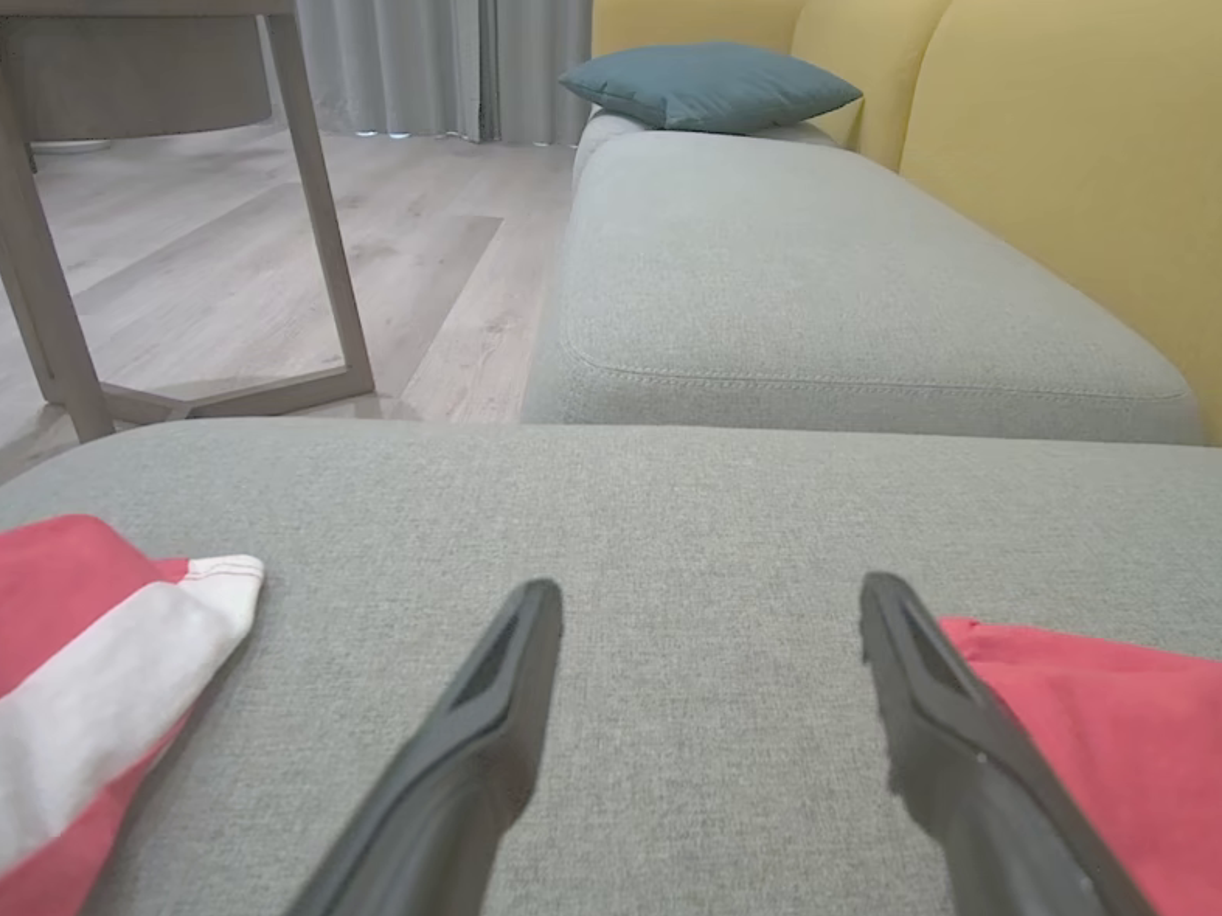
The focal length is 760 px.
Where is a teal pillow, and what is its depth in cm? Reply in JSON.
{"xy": [710, 87], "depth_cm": 147.6}
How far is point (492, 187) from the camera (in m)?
2.549
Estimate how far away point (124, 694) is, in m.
0.194
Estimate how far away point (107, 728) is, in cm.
18.5
